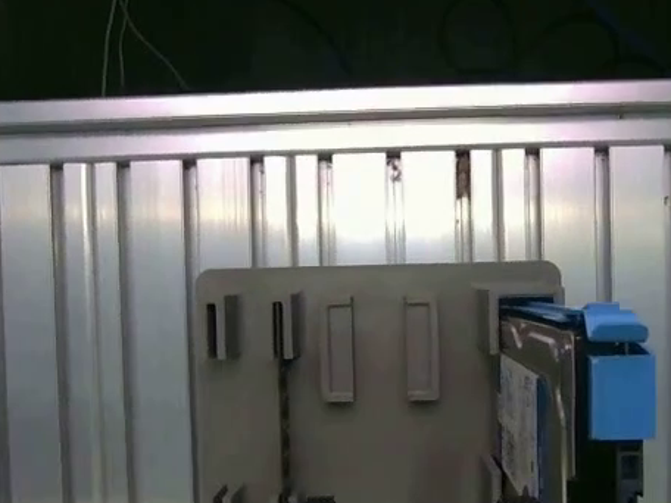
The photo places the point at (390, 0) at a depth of 1188 mm.
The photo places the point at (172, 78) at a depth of 1240 mm.
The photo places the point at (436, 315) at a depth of 316 mm.
